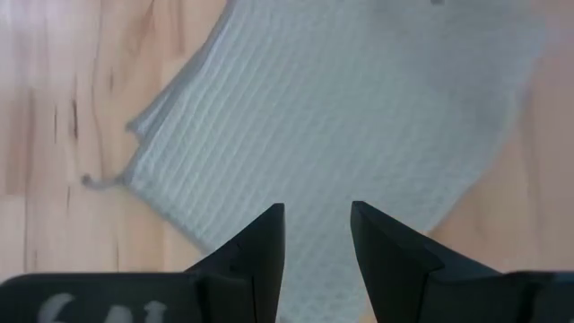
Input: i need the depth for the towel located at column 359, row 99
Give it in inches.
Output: 7 inches
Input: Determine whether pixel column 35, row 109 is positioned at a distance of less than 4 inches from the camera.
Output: Nope
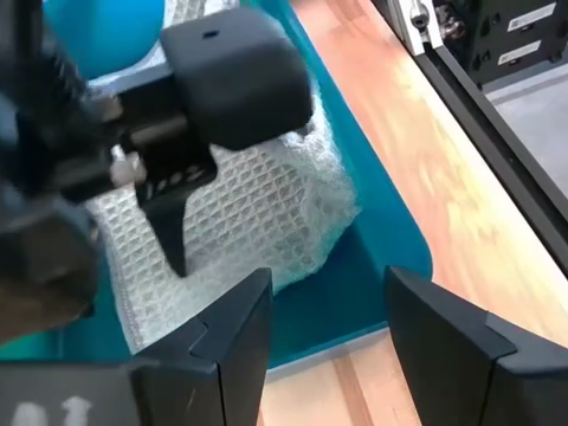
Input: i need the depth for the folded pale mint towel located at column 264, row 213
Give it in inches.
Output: 8 inches
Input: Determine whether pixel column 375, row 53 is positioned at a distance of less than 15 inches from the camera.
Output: Yep
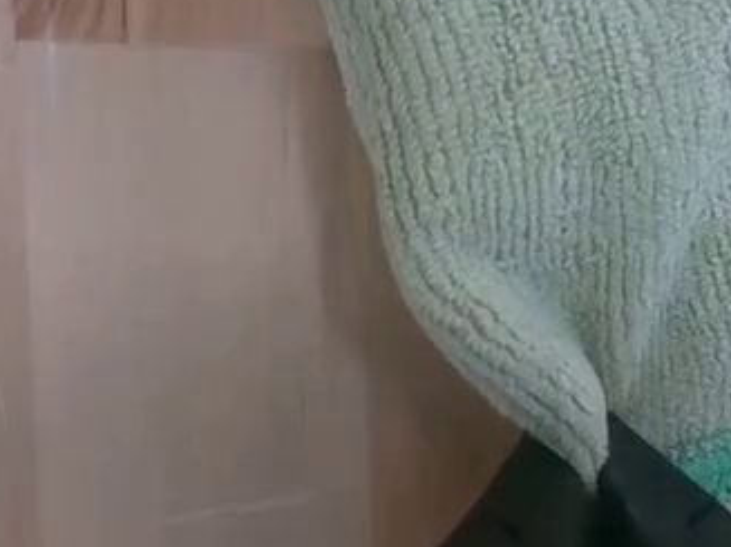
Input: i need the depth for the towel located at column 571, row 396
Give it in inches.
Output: 4 inches
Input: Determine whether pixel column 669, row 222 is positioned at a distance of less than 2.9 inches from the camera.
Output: Nope
